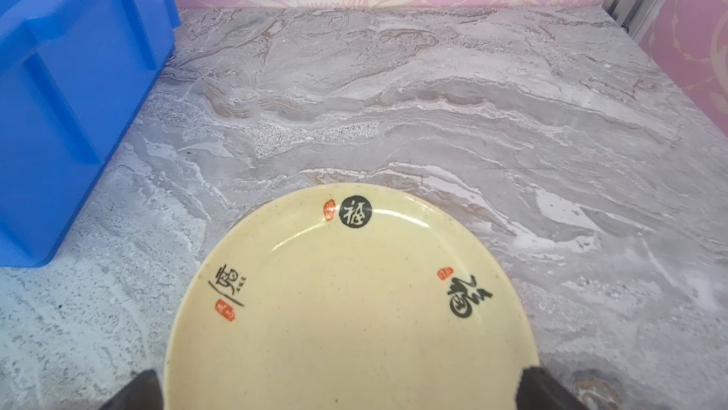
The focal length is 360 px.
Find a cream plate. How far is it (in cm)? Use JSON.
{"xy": [351, 350], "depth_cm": 16.6}
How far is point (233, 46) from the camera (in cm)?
32.9
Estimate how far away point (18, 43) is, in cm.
15.5
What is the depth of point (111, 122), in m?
0.237
